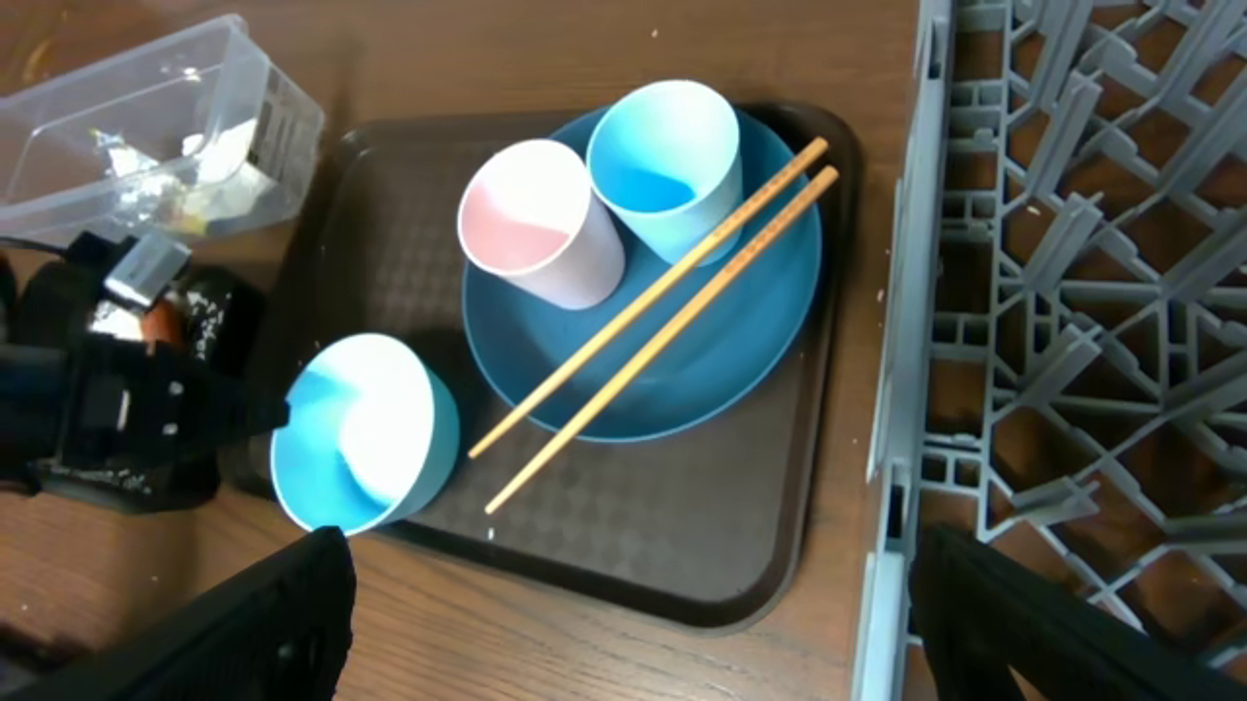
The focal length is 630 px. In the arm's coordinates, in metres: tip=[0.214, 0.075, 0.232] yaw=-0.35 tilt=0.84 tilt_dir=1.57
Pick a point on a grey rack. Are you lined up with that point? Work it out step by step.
Grey rack: at (1189, 298)
Spot straight below the gripper: (792, 577)
Gap right in the image ≈ 0.176 m
Gap up in the image ≈ 0.113 m
Image right, in the arm's axes = (cos(yaw), sin(yaw)) = (cos(-0.35), sin(-0.35)) = (0.939, -0.343)
Image up, in the arm's axes = (-sin(yaw), cos(yaw)) = (0.343, 0.939)
Move = gap right · image right + gap up · image up = 0.176 · (0.939, -0.343) + 0.113 · (0.343, 0.939) = (0.204, 0.046) m
Goal = tip + move = (0.214, 0.075) + (0.204, 0.046) = (0.418, 0.121) m
Length of the move = √(0.204² + 0.046²) = 0.209 m
Lined up (within 0.02 m)? 0.209 ≥ 0.02, so no
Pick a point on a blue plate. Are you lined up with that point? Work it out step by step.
Blue plate: at (527, 333)
Spot straight below the gripper: (792, 577)
Gap right in the image ≈ -0.145 m
Gap up in the image ≈ 0.139 m
Image right, in the arm's axes = (cos(yaw), sin(yaw)) = (cos(-0.35), sin(-0.35)) = (0.939, -0.343)
Image up, in the arm's axes = (-sin(yaw), cos(yaw)) = (0.343, 0.939)
Move = gap right · image right + gap up · image up = -0.145 · (0.939, -0.343) + 0.139 · (0.343, 0.939) = (-0.088, 0.180) m
Goal = tip + move = (0.214, 0.075) + (-0.088, 0.180) = (0.126, 0.255) m
Length of the move = √((-0.088)² + 0.180²) = 0.200 m
Lined up (within 0.02 m)? 0.200 ≥ 0.02, so no
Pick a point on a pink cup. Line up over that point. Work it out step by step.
Pink cup: at (538, 236)
Spot straight below the gripper: (792, 577)
Gap right in the image ≈ -0.127 m
Gap up in the image ≈ 0.189 m
Image right, in the arm's axes = (cos(yaw), sin(yaw)) = (cos(-0.35), sin(-0.35)) = (0.939, -0.343)
Image up, in the arm's axes = (-sin(yaw), cos(yaw)) = (0.343, 0.939)
Move = gap right · image right + gap up · image up = -0.127 · (0.939, -0.343) + 0.189 · (0.343, 0.939) = (-0.054, 0.221) m
Goal = tip + move = (0.214, 0.075) + (-0.054, 0.221) = (0.160, 0.296) m
Length of the move = √((-0.054)² + 0.221²) = 0.228 m
Lined up already (within 0.02 m)? 0.228 ≥ 0.02, so no
